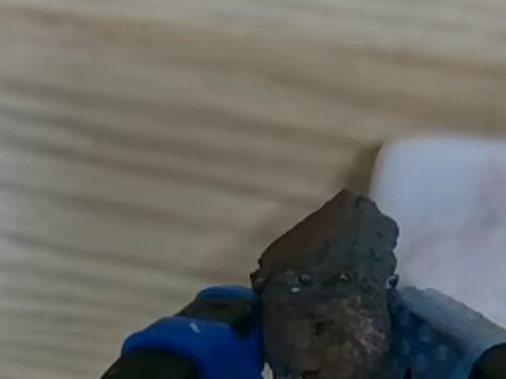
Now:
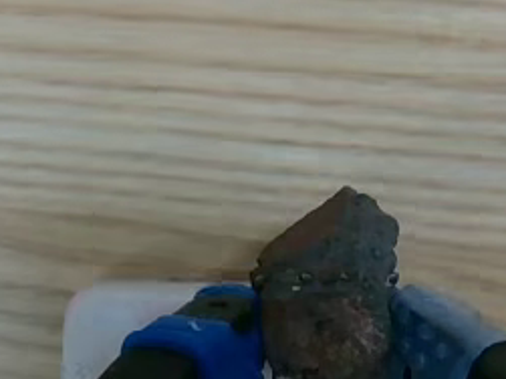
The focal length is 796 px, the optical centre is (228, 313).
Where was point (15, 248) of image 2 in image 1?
[298, 90]
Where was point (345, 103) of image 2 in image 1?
out of view
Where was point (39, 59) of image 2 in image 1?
out of view
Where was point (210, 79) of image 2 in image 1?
out of view
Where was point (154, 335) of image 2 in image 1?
on the gripper
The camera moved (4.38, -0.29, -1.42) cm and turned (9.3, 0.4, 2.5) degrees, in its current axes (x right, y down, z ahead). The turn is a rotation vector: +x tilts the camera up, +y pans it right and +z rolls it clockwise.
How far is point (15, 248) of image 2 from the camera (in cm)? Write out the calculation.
In image 1: (298, 90)
Lens distortion: small
Corrected for the turn = (298, 90) rotated by (-9.3, -0.4, -2.5) degrees = (284, 222)
Disparity in x = 284 - 15 = 269 px
Pixels from centre = 284 - 228 = 56 px
Depth = (focal length × move right - pixels from centre × move ahead) / disparity = (796 × 4.38 - 56 × (-1.42)) / 269 = (3486.48 - (-79.52)) / 269 = 3566 / 269 = 13.3 cm
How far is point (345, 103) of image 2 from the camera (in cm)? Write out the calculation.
In image 1: out of view, so can't triangulate
Estimated depth ≈ 11.9 cm
